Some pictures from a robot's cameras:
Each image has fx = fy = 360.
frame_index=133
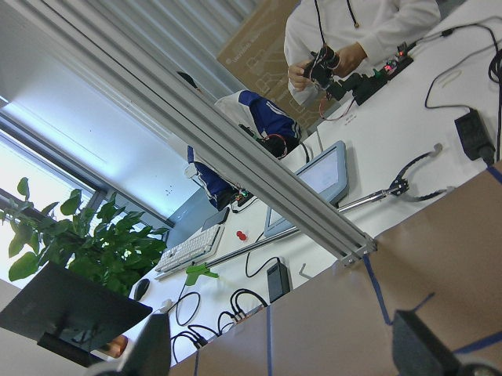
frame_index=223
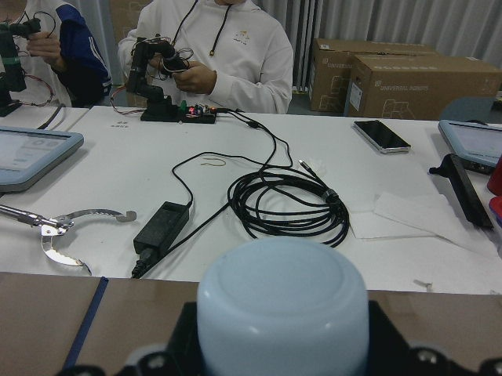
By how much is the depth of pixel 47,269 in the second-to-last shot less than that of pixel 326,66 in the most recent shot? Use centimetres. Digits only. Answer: 176.7
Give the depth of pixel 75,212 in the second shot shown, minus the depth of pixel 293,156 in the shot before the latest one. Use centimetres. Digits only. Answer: -64.2
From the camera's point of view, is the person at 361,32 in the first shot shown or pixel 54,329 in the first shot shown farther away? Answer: person at 361,32 in the first shot shown
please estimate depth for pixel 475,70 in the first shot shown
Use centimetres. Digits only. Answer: 82.9
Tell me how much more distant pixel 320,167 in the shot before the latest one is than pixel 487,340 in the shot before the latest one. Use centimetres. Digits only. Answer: 60.8
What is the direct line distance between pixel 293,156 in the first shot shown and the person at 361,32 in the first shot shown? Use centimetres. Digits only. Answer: 51.8
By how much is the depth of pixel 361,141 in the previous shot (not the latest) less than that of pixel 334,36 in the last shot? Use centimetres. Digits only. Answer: 197.0
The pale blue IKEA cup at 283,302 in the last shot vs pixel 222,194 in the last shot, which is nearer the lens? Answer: pale blue IKEA cup at 283,302 in the last shot
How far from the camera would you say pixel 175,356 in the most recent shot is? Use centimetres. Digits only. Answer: 11.3
